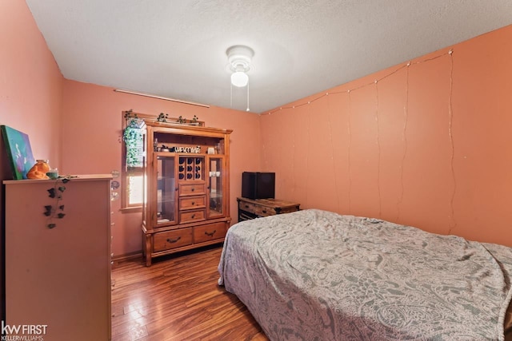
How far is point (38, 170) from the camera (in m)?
1.15
